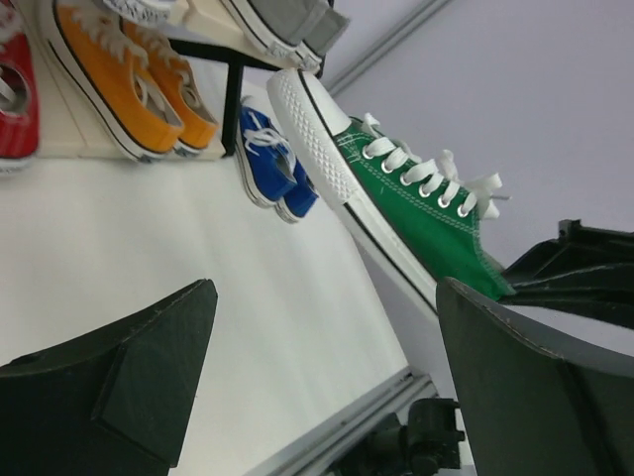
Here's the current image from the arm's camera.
Q: Were the wrist camera rolled upside down about its lens axis, would the green shoe at pixel (x=410, y=212) show up to the right or left of the grey shoe at pixel (x=275, y=25)?
A: left
Q: Looking from the bottom of the picture upward, is the green shoe at pixel (x=410, y=212) seen earlier than the grey shoe at pixel (x=275, y=25)?
A: yes
Q: From the camera's view, to catch the green shoe at pixel (x=410, y=212) before it topples sideways into the grey shoe at pixel (x=275, y=25), put the support on its right or left side?
A: left
Q: After applying np.flipud to the image, which would appear lower, the green shoe at pixel (x=410, y=212) or the grey shoe at pixel (x=275, y=25)?
A: the grey shoe
Q: Suppose both were swapped for identical balls at the same spots. Which ball would appear larger, the grey shoe at pixel (x=275, y=25) or the green shoe at pixel (x=410, y=212)?
A: the green shoe
